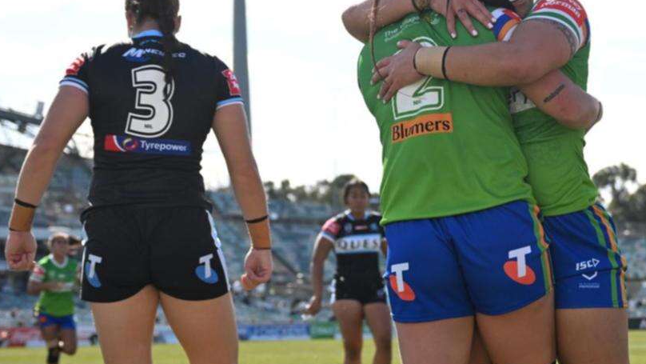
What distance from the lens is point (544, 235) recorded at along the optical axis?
3.90 meters

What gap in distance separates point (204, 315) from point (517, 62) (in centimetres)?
198

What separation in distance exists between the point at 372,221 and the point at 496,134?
27.3 feet

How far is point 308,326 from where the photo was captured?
54.3 metres

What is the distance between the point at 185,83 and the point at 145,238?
69cm

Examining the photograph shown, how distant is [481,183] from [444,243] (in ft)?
0.75

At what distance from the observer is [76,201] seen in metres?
77.2

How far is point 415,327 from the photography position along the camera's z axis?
3.83 metres

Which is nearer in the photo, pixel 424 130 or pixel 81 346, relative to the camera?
pixel 424 130

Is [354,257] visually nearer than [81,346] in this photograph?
Yes

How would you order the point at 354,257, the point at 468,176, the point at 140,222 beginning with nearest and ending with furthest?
the point at 468,176 < the point at 140,222 < the point at 354,257

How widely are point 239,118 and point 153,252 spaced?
2.41 feet

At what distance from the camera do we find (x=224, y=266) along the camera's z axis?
16.7 ft

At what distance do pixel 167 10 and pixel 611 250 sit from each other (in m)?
2.29

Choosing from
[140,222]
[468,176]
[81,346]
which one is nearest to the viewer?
[468,176]

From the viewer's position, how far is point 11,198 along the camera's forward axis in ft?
252

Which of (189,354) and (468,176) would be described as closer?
(468,176)

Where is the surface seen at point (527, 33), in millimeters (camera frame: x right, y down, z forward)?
(671, -489, 3814)

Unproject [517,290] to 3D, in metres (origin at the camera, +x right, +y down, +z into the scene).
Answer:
(0.62, 0.35, 3.72)

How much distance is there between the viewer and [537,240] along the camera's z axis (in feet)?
12.3

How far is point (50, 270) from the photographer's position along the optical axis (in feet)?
53.0

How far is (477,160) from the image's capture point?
3.77m

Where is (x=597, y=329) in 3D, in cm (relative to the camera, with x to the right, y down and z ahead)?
(95, 51, 400)
